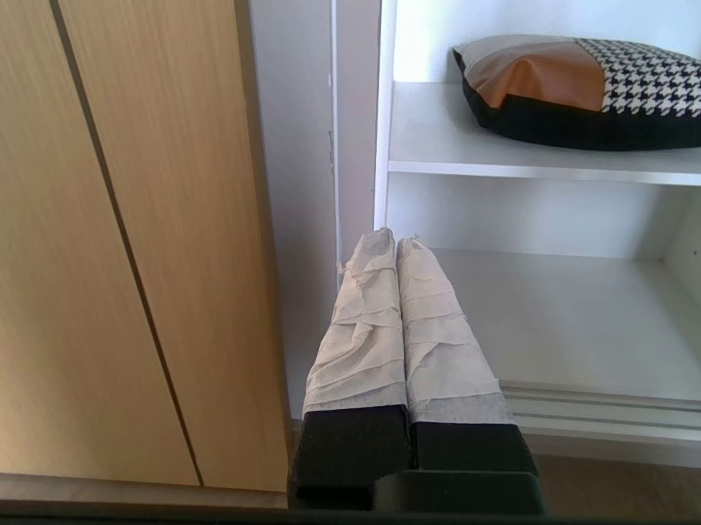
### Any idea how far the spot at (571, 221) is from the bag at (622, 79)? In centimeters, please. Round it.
Around 59 cm.

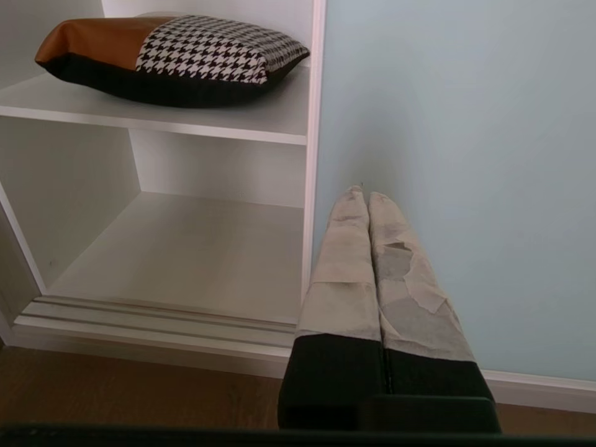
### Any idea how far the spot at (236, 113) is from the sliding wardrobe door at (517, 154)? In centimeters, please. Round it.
Around 47 cm.

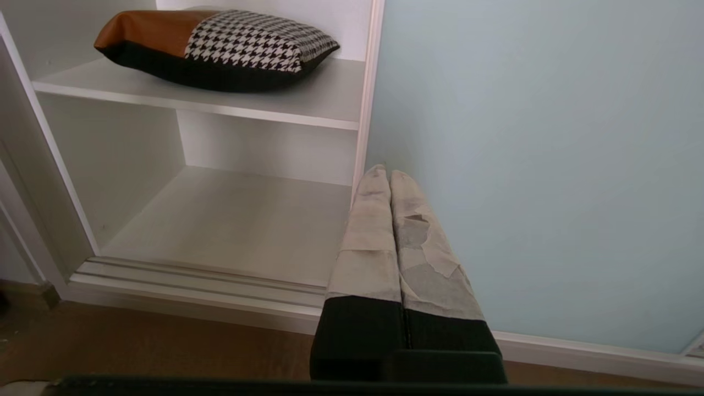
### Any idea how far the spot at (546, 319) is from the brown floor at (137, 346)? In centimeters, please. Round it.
Around 93 cm.

